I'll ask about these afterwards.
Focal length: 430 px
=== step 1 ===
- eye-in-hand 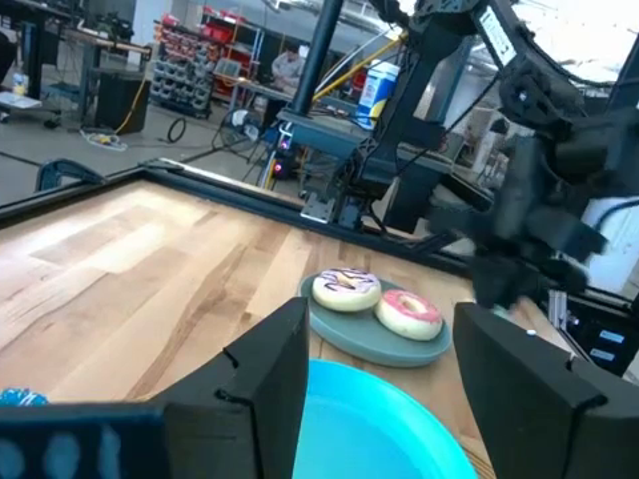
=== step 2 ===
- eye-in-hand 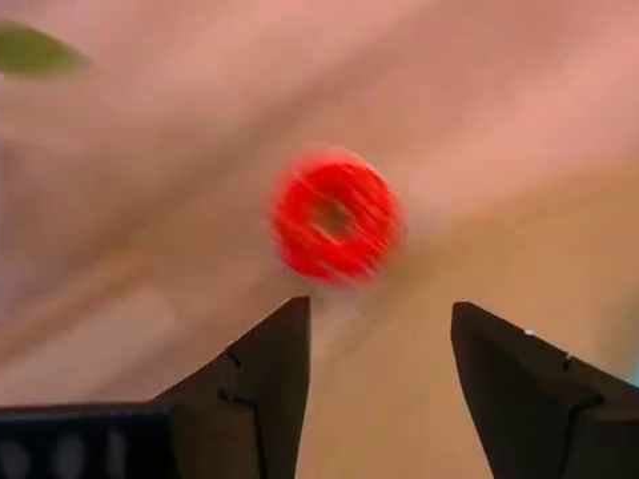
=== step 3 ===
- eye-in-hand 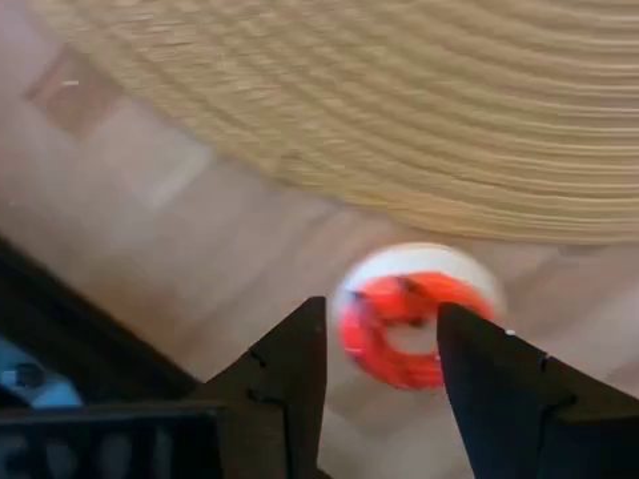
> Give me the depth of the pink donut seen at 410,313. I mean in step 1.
18.8 inches.
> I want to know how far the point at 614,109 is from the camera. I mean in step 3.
4.6 inches.
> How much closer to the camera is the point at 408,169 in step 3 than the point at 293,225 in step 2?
2.3 inches.
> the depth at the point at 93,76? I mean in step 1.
143.4 inches.
